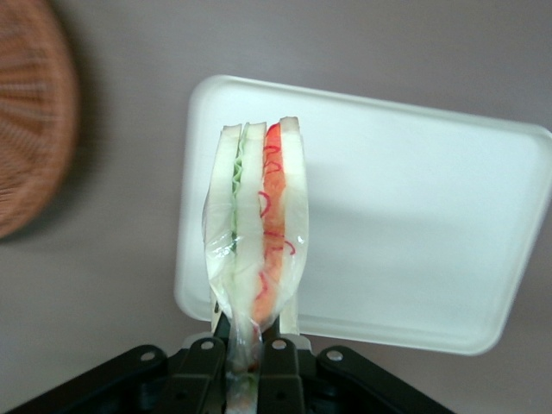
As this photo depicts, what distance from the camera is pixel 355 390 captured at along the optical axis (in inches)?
3.73

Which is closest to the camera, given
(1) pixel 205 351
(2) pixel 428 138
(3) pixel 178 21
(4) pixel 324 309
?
(1) pixel 205 351

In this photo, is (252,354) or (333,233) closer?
(252,354)

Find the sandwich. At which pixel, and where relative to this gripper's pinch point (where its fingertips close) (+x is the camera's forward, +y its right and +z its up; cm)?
(257, 247), offset (-2.8, 0.4, 3.8)

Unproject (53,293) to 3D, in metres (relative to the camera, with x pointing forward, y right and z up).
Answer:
(0.385, -0.261, -0.095)

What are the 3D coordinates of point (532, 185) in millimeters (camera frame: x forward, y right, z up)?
(355, 272, 28)

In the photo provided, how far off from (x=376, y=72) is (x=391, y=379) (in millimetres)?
306

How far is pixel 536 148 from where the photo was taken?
1.137 feet

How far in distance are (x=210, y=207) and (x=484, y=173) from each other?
32.5 centimetres

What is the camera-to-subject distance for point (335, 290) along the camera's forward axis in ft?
1.260

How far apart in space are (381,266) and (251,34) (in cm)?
27.9

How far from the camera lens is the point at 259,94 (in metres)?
0.333

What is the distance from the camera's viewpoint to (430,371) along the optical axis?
411mm

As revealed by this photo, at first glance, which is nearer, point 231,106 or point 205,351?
point 205,351

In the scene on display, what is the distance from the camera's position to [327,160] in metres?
0.350

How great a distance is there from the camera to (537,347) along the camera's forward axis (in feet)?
1.322

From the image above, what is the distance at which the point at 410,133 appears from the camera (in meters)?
0.343

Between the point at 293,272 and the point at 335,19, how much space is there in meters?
0.285
